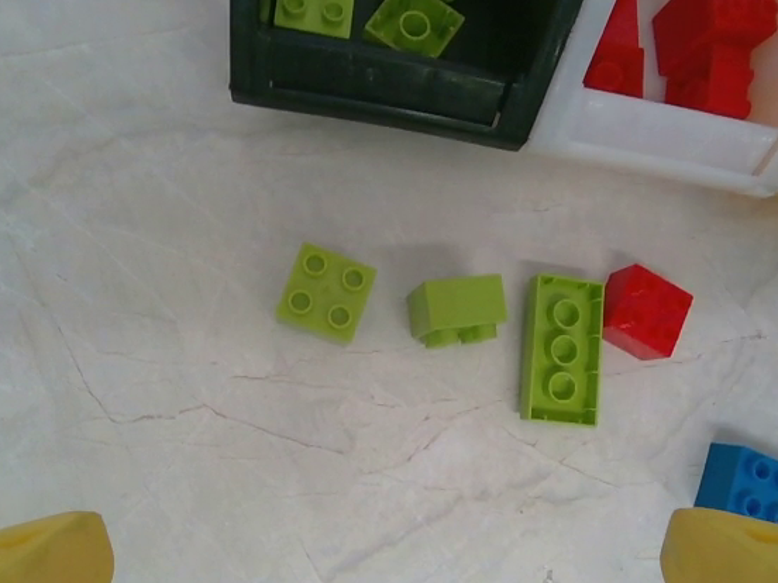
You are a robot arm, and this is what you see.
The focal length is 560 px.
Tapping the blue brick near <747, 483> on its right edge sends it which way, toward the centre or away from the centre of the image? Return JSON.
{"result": "toward the centre"}
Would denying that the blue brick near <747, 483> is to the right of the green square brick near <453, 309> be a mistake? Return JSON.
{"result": "yes"}
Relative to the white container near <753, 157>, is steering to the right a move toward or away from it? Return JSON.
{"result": "toward"}
